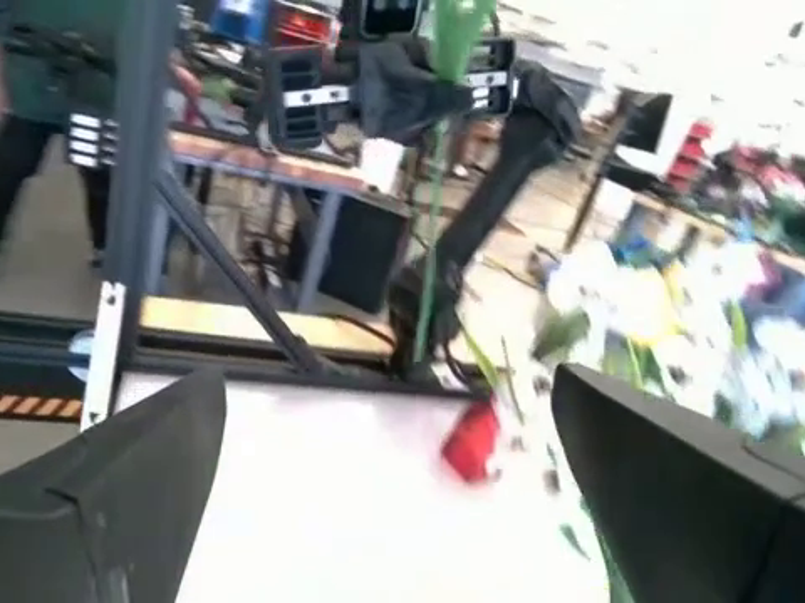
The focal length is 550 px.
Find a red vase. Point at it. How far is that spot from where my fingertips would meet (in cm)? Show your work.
Where the fingertips would meet: pixel (387, 391), depth ≈ 10.9 cm
Red vase: pixel (475, 434), depth ≈ 61.4 cm
Ahead = object depth - fingertip depth = 61.4 - 10.9 = 50.5 cm
Right of the fingertips ≈ 14.9 cm
Down from the fingertips ≈ 13.5 cm
Straight-line distance = √(ahead² + right² + down²) = √(50.5² + 14.9² + 13.5²) = 54.4 cm
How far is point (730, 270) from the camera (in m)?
0.293
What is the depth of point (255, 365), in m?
0.675
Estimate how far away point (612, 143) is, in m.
3.791
